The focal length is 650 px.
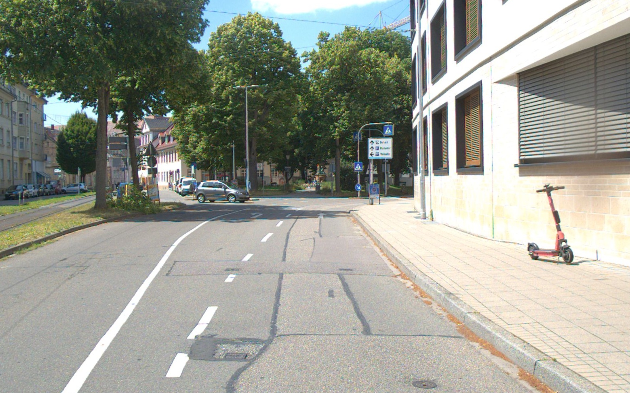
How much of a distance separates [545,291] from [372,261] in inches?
199

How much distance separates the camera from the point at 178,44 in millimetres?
28782

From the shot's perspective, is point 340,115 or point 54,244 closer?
point 54,244

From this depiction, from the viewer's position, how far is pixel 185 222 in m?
25.2

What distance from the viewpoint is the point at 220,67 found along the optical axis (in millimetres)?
61128

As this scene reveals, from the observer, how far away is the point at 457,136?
1841 cm

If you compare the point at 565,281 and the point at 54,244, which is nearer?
the point at 565,281

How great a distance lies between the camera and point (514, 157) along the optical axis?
44.8 ft

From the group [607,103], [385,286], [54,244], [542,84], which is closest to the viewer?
[385,286]

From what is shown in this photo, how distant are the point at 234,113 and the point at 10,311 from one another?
5490cm

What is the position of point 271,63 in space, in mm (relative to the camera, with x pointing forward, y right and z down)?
(61749, -4106, -12035)

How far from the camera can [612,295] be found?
24.8 ft

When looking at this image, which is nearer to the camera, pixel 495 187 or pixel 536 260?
pixel 536 260

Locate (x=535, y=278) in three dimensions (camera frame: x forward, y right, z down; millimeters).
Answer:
(9021, 3039, 1080)

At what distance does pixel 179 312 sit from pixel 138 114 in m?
33.3

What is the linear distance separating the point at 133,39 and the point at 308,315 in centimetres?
2332

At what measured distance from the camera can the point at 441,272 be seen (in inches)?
399

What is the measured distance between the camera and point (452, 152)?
1932cm

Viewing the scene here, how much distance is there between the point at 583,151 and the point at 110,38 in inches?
887

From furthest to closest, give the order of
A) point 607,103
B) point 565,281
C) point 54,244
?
point 54,244, point 607,103, point 565,281

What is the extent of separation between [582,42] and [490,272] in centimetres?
387

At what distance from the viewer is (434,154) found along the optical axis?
897 inches

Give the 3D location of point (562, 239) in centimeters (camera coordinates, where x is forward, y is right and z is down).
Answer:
(1047, 397, 65)
